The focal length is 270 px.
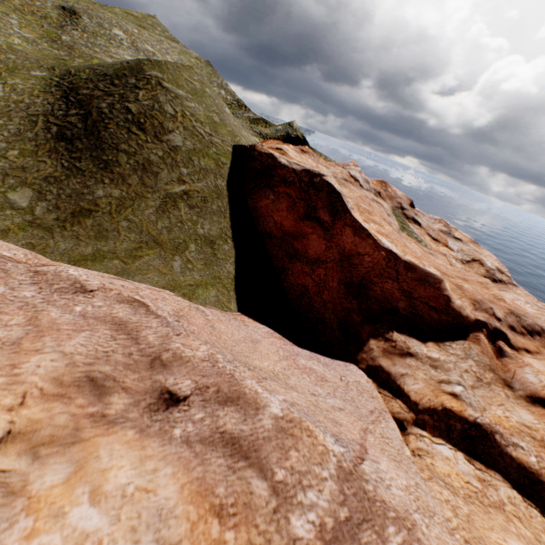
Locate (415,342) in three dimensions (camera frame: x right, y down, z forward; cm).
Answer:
(1076, 527, 2044)

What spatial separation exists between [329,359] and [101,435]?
43.5ft

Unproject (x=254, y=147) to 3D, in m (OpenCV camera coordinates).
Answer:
(-1.63, -11.08, 24.20)

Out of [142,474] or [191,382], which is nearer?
[142,474]

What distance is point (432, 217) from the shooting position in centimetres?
3759

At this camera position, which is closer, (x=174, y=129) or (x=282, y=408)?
(x=282, y=408)

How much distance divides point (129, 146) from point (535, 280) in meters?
105

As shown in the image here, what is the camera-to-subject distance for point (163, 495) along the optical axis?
8625 mm

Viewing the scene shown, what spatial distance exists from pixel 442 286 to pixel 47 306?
82.5ft

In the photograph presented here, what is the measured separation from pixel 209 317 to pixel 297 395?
7.31 metres

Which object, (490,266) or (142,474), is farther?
(490,266)

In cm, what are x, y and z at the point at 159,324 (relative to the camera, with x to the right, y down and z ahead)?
(-547, 254, 1321)

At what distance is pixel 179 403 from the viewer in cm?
1074

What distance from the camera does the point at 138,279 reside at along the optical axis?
16.5 m

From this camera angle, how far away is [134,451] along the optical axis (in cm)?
934

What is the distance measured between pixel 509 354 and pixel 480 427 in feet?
31.2

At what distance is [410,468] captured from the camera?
12.3 m

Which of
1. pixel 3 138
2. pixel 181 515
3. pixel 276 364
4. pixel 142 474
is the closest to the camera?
pixel 181 515

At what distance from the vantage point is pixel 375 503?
30.5ft

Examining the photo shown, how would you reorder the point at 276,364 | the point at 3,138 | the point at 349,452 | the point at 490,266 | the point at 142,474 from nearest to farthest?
the point at 142,474 < the point at 349,452 < the point at 276,364 < the point at 3,138 < the point at 490,266

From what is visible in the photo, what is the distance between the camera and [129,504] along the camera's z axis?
327 inches

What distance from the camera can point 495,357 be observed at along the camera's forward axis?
71.8 feet

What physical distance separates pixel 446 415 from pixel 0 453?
2103 centimetres
